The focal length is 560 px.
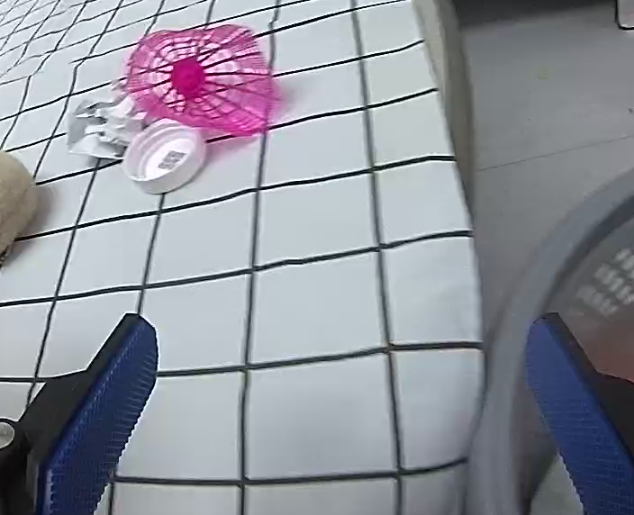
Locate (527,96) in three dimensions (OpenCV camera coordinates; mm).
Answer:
(502, -376, 1213)

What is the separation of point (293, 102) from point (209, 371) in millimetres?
133

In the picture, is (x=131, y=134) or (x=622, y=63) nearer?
(x=131, y=134)

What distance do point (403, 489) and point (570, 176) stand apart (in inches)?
41.74

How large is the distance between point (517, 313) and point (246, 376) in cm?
9.6

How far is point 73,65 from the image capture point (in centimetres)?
34.3

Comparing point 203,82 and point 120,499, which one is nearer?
point 120,499

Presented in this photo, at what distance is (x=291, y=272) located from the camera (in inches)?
7.67

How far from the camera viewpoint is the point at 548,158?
109.6 cm

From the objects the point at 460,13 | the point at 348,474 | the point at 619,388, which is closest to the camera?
the point at 619,388

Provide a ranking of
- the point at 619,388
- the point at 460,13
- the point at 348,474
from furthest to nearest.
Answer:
the point at 460,13 → the point at 348,474 → the point at 619,388

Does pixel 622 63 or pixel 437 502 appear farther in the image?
pixel 622 63

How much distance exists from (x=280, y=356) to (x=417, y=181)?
0.082m

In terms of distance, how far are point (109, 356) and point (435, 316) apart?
0.346 feet

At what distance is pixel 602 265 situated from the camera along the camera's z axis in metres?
0.222

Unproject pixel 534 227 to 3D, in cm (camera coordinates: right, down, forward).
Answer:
(41.8, -5.2, 101.0)

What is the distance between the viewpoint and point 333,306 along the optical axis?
182 mm

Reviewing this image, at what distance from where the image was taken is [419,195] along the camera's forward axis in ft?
0.652

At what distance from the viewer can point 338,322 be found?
0.178m

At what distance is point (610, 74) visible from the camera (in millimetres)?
1186

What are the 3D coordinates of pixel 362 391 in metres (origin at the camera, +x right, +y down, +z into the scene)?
(0.013, 0.040, 0.163)

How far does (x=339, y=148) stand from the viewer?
0.736 feet

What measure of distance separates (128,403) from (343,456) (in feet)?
0.244
